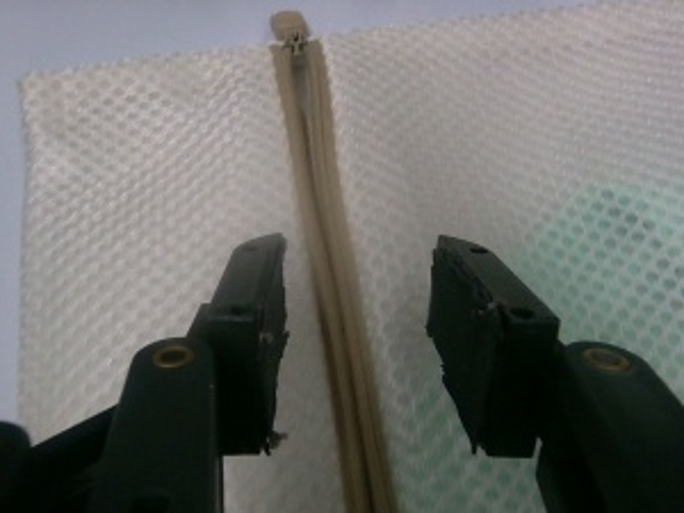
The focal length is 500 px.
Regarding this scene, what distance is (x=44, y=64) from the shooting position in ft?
0.498

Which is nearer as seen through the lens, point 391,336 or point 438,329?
point 438,329

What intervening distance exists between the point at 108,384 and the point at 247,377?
0.063m

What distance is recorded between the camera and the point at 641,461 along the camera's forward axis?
0.054 m

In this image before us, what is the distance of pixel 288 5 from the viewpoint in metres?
0.166

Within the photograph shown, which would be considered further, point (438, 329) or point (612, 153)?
point (612, 153)

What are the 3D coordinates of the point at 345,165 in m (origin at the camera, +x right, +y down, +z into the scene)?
(0.001, -0.027, 0.145)

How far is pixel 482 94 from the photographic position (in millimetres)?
156

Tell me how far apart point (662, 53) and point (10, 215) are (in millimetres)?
203

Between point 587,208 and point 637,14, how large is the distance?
7.5 cm

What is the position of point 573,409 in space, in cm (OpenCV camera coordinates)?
(3.0, 2.0, 6.6)

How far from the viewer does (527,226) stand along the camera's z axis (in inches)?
5.63

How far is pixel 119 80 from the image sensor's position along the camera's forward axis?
0.494 feet

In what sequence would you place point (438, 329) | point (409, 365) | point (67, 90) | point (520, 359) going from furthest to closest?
point (67, 90) > point (409, 365) > point (438, 329) > point (520, 359)

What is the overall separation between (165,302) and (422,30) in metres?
0.119

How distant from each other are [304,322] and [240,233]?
1.24 inches

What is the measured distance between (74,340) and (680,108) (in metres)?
0.185

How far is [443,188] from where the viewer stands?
14.6cm

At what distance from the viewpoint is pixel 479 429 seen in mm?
80

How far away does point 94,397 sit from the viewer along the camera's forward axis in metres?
0.118

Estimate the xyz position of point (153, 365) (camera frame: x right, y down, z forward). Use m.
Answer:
(-0.026, 0.015, 0.066)

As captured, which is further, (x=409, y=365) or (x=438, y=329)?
(x=409, y=365)

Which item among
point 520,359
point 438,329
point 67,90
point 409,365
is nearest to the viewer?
point 520,359
